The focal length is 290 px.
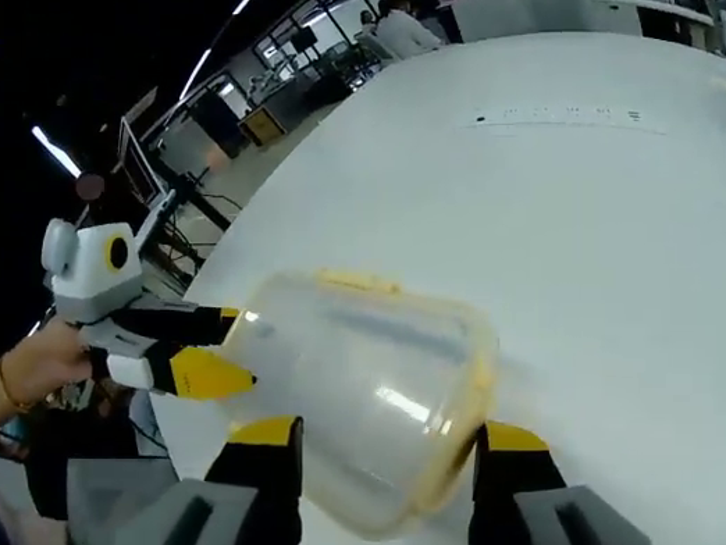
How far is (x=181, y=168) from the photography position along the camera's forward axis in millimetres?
4857

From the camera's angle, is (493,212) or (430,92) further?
(430,92)

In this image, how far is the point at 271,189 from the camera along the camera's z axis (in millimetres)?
574

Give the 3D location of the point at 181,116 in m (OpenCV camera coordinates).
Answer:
(-3.635, -3.080, 4.353)

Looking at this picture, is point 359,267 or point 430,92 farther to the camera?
point 430,92

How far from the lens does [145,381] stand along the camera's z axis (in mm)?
127

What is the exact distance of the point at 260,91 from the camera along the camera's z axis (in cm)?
403.2

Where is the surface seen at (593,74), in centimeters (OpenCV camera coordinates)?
(35.2, -32.0, 27.0)

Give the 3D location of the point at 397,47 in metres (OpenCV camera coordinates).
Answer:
(0.196, -1.528, 1.546)

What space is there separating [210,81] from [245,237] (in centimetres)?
592.0

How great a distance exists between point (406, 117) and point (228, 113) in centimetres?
581.8

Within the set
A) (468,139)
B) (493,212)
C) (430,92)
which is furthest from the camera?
(430,92)

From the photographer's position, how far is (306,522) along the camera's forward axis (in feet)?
0.512

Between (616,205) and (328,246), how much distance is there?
0.959 feet

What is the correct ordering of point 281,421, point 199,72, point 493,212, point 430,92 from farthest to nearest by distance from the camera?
point 199,72 → point 430,92 → point 493,212 → point 281,421

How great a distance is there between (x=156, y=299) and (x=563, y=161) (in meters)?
0.392

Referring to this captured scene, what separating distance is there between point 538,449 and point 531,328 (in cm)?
10.3

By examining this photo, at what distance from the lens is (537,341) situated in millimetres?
154

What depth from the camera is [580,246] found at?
0.551 ft

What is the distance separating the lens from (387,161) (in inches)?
14.86

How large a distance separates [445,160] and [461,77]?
1.022ft

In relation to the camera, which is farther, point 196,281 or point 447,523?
point 196,281

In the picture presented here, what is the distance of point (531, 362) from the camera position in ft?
0.489
